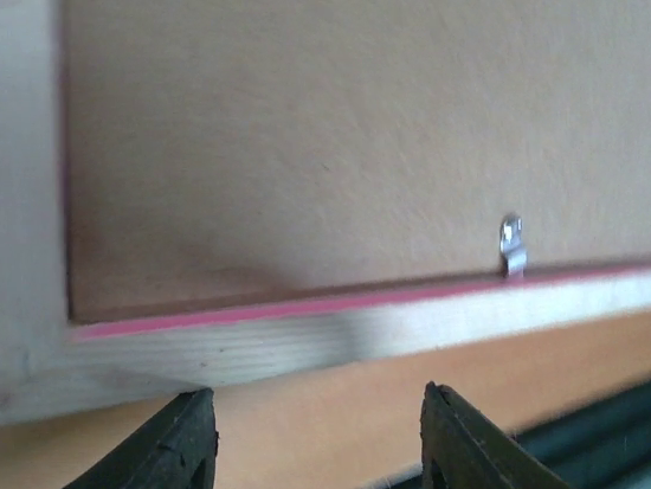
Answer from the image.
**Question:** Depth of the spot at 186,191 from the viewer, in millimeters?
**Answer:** 97 millimeters

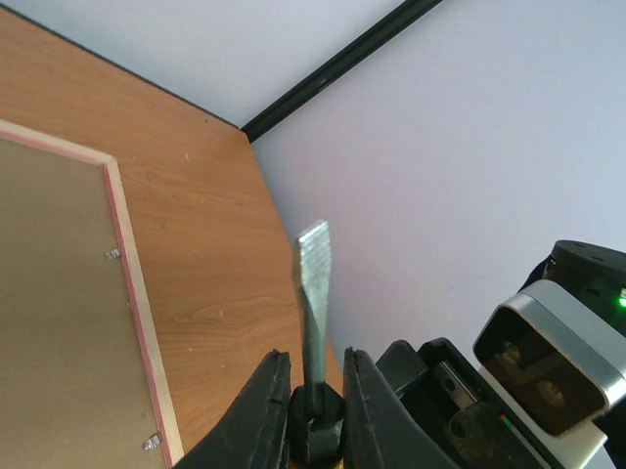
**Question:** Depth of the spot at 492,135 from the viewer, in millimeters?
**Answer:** 628 millimeters

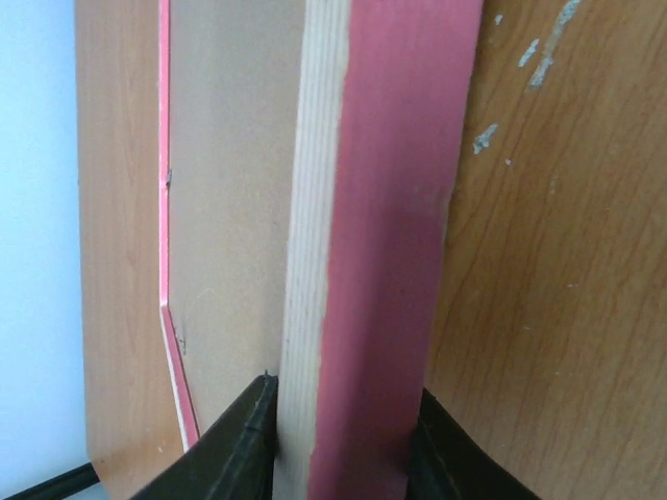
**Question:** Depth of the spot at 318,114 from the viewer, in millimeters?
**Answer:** 63 millimeters

